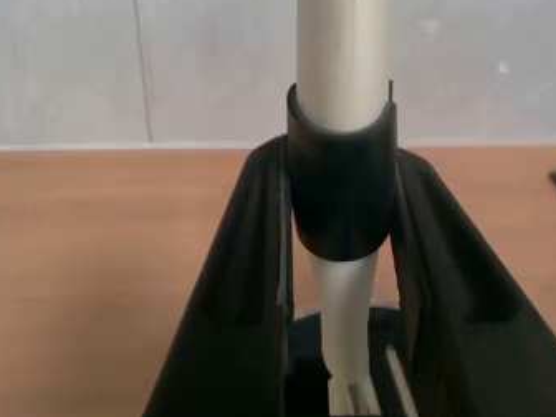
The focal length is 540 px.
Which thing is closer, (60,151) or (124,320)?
(124,320)

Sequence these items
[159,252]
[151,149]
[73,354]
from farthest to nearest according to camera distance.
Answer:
[151,149]
[159,252]
[73,354]

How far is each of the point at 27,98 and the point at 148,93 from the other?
137 millimetres

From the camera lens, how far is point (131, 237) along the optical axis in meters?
0.522

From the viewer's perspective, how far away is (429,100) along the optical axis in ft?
2.220

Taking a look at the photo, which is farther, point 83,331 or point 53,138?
point 53,138

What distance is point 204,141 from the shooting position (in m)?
0.654

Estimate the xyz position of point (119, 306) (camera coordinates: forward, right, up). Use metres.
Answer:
(0.459, -0.133, -0.083)

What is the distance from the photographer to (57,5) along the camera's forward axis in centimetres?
55.4

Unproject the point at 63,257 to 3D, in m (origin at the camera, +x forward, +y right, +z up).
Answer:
(0.495, -0.195, -0.044)

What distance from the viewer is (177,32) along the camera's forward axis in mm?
586

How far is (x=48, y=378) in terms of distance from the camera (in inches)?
15.94

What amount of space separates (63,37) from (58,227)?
0.211m

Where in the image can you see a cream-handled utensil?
(343, 0)

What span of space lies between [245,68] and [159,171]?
15.5cm

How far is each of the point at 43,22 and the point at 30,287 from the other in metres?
0.284

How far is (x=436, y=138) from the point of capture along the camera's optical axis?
0.714 meters

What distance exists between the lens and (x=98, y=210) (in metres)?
0.546
